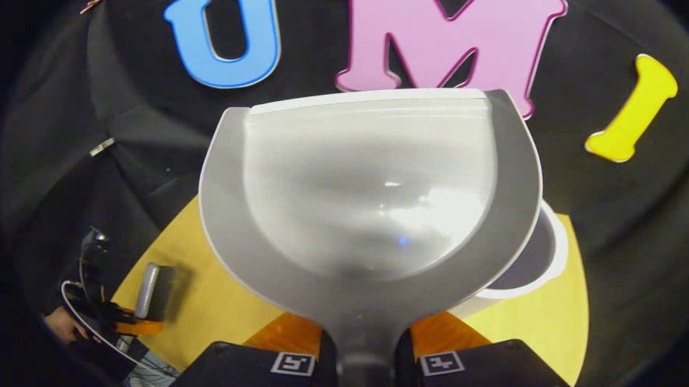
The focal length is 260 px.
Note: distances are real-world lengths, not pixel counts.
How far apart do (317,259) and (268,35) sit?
16.74 inches

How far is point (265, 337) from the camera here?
0.085m

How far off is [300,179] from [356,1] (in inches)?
12.42

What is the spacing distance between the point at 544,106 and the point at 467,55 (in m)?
0.157

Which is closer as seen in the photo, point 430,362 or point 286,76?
point 430,362

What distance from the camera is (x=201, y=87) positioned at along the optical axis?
494mm

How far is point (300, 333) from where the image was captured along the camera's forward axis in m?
0.091

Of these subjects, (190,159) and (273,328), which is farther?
(190,159)

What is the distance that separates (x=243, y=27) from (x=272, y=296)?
1.581ft

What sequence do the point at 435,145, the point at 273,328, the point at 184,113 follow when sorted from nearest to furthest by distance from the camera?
the point at 273,328 → the point at 435,145 → the point at 184,113

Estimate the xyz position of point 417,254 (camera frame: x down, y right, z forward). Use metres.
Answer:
(0.042, 0.043, 0.139)

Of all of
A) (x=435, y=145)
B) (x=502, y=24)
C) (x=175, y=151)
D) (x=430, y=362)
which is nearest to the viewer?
(x=430, y=362)

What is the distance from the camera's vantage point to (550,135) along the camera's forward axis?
0.308 meters

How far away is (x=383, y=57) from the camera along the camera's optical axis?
32.6 cm

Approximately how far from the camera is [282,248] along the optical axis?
0.155 meters

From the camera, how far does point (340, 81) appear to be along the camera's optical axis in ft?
1.279

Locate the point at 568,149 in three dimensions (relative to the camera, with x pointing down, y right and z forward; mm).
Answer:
(-86, 404, 306)

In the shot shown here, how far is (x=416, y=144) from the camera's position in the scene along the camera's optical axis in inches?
5.95

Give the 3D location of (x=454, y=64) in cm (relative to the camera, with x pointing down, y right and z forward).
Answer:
(-21.4, 15.8, 29.3)

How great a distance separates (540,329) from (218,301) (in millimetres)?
662

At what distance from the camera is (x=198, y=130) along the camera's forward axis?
668 millimetres

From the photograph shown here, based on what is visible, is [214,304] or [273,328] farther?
[214,304]

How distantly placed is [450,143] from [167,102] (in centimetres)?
79.2
